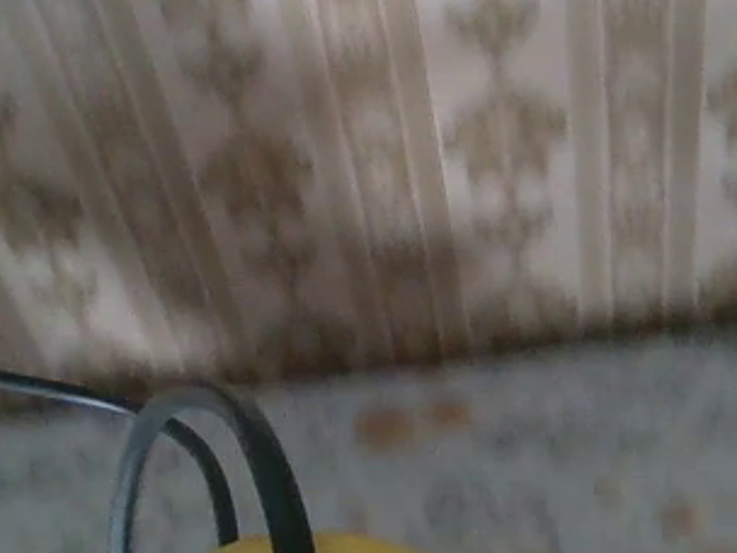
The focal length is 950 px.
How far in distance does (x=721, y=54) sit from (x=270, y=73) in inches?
9.20

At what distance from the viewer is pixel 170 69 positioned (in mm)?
491

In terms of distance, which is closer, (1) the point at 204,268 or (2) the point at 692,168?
(2) the point at 692,168

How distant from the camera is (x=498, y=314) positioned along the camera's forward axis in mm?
616

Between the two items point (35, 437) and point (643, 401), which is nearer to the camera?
point (643, 401)

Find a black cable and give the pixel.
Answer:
(280, 515)

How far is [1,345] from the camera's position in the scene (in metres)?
0.62

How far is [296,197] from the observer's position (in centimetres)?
55.1

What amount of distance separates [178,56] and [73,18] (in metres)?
0.06

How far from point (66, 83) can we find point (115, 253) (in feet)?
0.39

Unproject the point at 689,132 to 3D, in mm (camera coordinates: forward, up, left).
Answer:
(528, 79, -174)

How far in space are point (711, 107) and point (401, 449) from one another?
262 millimetres

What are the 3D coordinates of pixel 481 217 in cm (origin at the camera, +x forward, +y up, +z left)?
(56.4, 3.6, -6.5)

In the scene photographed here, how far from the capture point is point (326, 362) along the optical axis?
2.104 feet

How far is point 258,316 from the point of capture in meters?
0.61

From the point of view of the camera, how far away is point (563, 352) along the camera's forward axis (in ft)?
2.03

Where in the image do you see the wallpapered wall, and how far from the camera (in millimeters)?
[478, 6], 474 millimeters

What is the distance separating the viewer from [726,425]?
557 millimetres

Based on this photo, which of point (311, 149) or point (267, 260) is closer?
point (311, 149)
